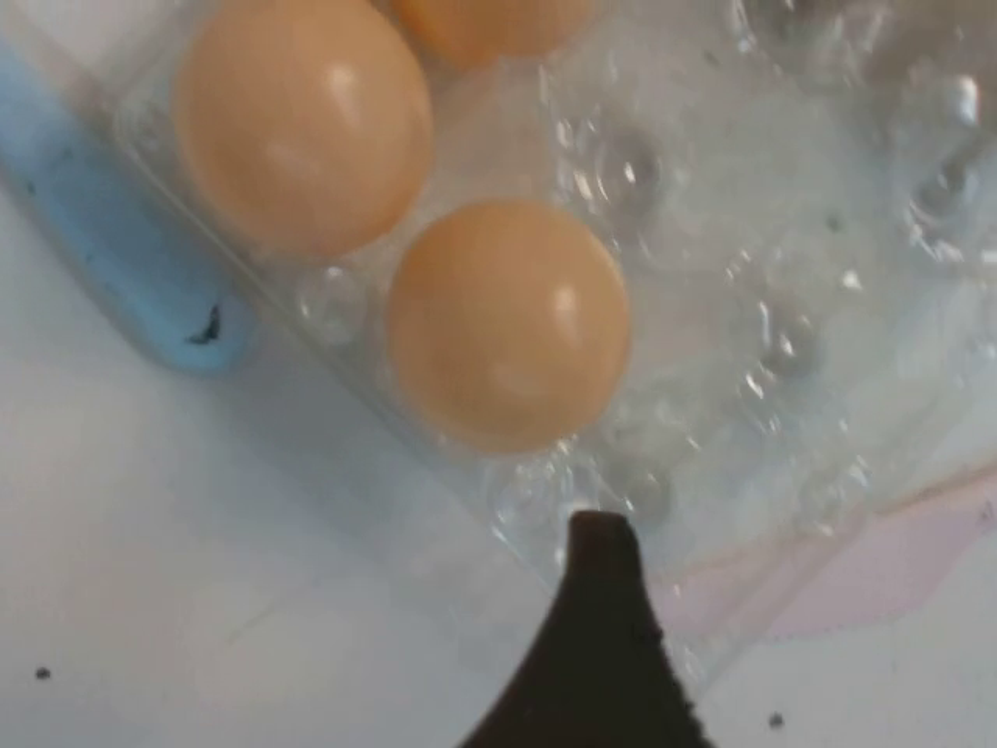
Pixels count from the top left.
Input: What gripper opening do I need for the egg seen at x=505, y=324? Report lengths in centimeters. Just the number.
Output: 4.5
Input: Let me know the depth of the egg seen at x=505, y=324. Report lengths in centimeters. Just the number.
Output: 16.1
